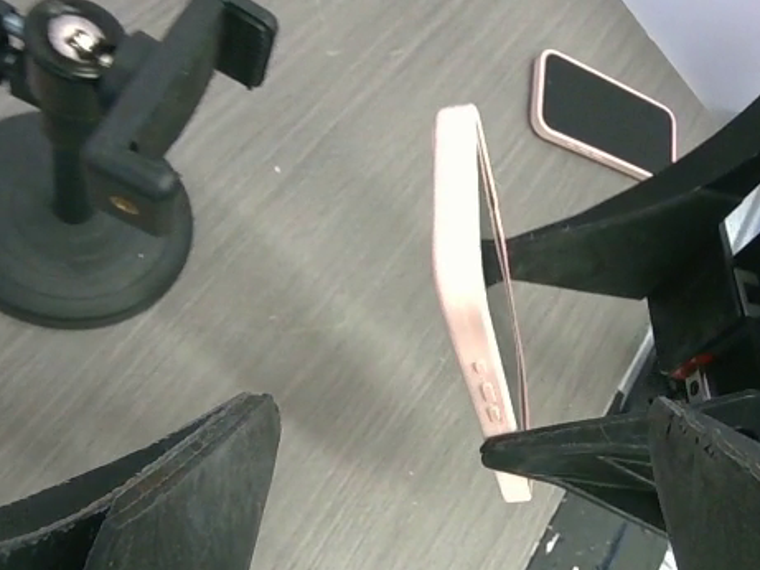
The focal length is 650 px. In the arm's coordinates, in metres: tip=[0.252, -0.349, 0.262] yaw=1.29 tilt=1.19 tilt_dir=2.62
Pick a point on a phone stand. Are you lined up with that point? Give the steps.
Phone stand: pixel (70, 214)
Going straight down, the gripper lands at: (241, 454)
Gap right in the picture ≈ -0.093 m
Gap up in the picture ≈ 0.106 m
Picture right, in the arm's axes = (cos(yaw), sin(yaw)) = (cos(1.29), sin(1.29)) = (0.277, 0.961)
Picture up, in the arm's axes = (-sin(yaw), cos(yaw)) = (-0.961, 0.277)
Move = gap right × picture right + gap up × picture up = -0.093 × (0.277, 0.961) + 0.106 × (-0.961, 0.277) = (-0.128, -0.060) m
Goal = tip + move = (0.252, -0.349) + (-0.128, -0.060) = (0.124, -0.409) m
Distance to move = √((-0.128)² + (-0.060)²) = 0.141 m
Lined up (within 0.02 m)? 0.141 ≥ 0.02, so no
